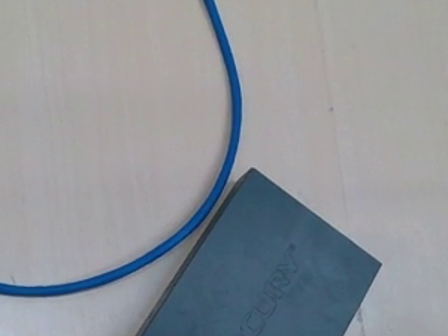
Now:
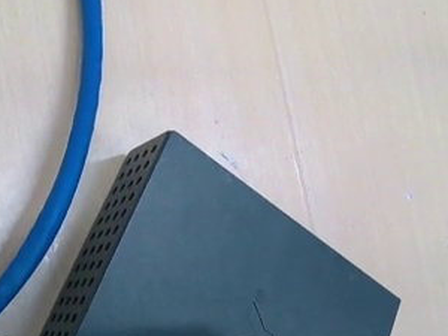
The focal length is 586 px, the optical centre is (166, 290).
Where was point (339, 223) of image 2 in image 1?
[369, 235]
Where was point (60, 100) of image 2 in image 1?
[218, 160]
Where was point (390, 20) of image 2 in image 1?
[418, 126]
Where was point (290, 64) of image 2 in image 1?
[345, 149]
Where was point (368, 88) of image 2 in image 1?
[397, 164]
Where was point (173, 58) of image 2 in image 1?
[277, 144]
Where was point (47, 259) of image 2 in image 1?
[203, 227]
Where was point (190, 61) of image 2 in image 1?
[285, 145]
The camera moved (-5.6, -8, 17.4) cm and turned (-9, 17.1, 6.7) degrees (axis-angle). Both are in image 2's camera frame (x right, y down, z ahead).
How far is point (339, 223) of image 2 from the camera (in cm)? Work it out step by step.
In image 1: (369, 235)
Lens distortion: small
With the camera's turn undone = (369, 235) rotated by (9, -17.1, -6.7) degrees = (177, 132)
Parallax in x = 177 - 339 = -162 px
Pixels from centre = 177 - 166 = 11 px
Depth = (focal length * move right - pixels from centre * move ahead) / parallax = (586 * (-5.6) - 11 * 17.4) / (-162) = (-3281.6 - 191.4) / (-162) = -3473 / (-162) = 21.4 cm
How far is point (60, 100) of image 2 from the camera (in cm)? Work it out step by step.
In image 1: (218, 160)
Lens distortion: small
With the camera's turn undone = (218, 160) rotated by (9, -17.1, -6.7) degrees = (17, 59)
Parallax in x = 17 - 60 = -43 px
Pixels from centre = 17 - 166 = -149 px
Depth = (focal length * move right - pixels from centre * move ahead) / parallax = (586 * (-5.6) - (-149) * 17.4) / (-43) = (-3281.6 - (-2592.6)) / (-43) = -689 / (-43) = 16.0 cm
